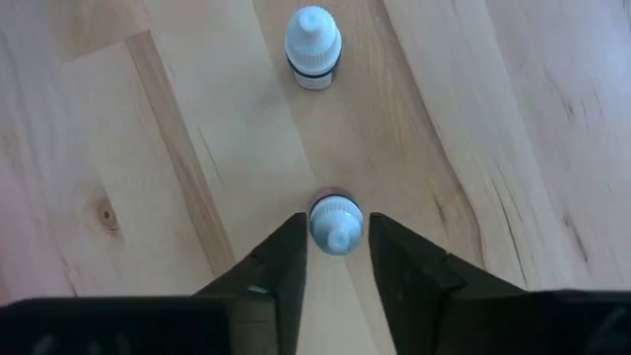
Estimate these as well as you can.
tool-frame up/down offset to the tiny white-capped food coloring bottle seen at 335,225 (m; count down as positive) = -0.008
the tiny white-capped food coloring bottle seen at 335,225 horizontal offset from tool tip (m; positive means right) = -0.004
